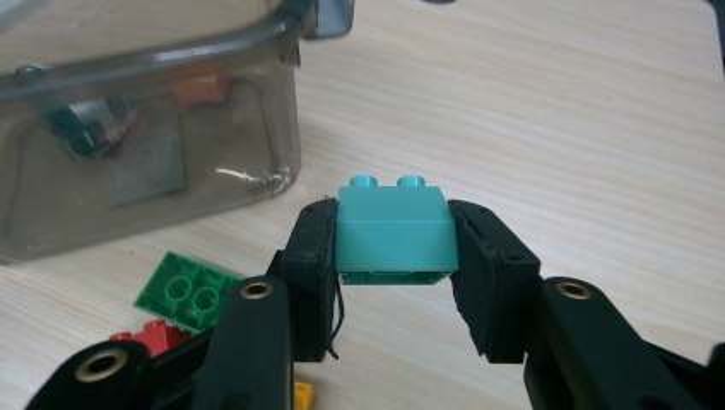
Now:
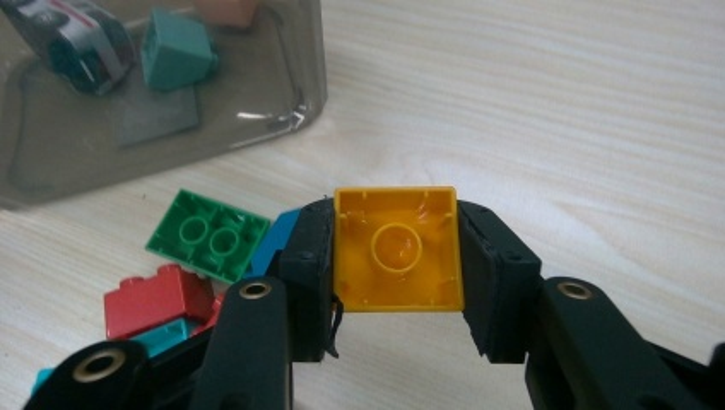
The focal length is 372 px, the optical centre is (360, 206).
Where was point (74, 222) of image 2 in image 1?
[64, 277]
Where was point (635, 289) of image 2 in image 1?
hidden
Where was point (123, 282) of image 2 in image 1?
[113, 337]
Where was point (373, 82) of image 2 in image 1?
[342, 153]
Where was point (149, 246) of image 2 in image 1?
[137, 303]
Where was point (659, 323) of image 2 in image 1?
hidden
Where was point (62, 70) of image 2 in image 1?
[61, 135]
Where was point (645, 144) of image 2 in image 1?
[568, 213]
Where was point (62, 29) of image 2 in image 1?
[68, 106]
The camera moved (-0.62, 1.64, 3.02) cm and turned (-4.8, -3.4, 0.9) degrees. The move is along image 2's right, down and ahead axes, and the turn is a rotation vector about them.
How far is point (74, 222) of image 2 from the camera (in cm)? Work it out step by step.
In image 1: (64, 277)
Lens distortion: small
Without the rotation = (64, 277) rotated by (4.8, 3.4, -0.9) degrees = (103, 247)
Disparity in x = 103 - 74 = 29 px
Pixels from centre = 103 - 360 = -257 px
Depth = (focal length · move right - pixels from centre · move ahead) / disparity = (372 · (-0.62) - (-257) · 3.02) / 29 = (-230.64 - (-776.14)) / 29 = 545.5 / 29 = 18.8 cm
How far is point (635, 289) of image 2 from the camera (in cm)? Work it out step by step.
In image 1: hidden, so can't triangulate
Depth ≈ 16.7 cm
